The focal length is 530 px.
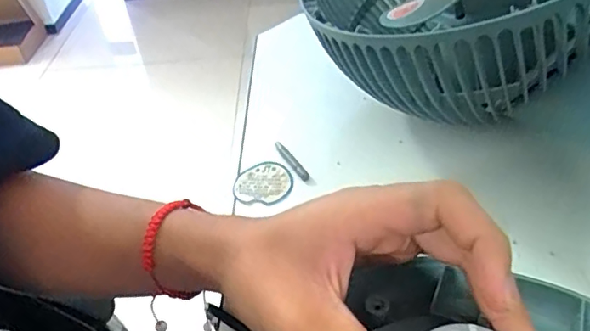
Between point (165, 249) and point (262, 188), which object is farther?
point (262, 188)

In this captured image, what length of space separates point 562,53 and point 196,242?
22.1 centimetres

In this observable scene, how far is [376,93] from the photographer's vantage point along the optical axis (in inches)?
14.61

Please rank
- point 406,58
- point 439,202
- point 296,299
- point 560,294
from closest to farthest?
point 439,202 → point 296,299 → point 560,294 → point 406,58

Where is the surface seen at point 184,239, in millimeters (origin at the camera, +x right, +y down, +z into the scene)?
(-59, 40, 281)

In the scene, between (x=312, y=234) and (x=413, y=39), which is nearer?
(x=312, y=234)

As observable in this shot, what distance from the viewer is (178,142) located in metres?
2.480

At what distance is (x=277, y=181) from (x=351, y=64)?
0.328 feet

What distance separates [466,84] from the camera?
1.043 ft

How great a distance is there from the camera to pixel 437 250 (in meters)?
0.226

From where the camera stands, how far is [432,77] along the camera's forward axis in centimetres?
31.5

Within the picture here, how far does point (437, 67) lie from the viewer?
12.08 inches

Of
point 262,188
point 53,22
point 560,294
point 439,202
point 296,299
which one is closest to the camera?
point 439,202

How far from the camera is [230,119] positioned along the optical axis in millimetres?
2245

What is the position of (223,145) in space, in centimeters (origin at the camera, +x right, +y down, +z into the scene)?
(-31.4, -8.7, 230.9)

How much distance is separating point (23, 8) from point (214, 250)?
205.1cm

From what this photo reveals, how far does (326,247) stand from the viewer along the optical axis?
8.84 inches

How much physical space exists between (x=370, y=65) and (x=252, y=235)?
142 millimetres

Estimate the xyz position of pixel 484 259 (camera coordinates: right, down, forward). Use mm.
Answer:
(68, 34, 189)

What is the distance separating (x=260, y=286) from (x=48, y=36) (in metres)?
2.144

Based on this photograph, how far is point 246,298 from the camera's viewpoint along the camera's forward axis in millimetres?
244
